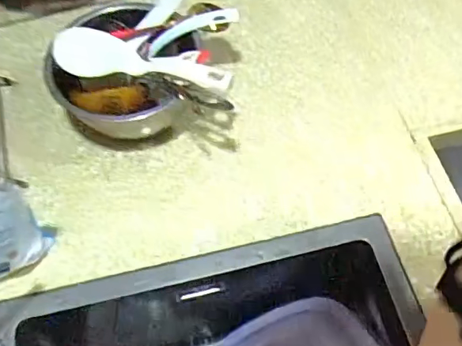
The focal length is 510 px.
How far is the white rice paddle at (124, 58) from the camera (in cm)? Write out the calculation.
Endpoints: (51, 54), (230, 72)
Actual size ≈ 18.7 cm
Apparent size = √((230 − 51)² + (72 − 54)²) = 180 px
Distance = focal length × actual size ÷ apparent size = 510 × 18.7 ÷ 180 = 53.0 cm
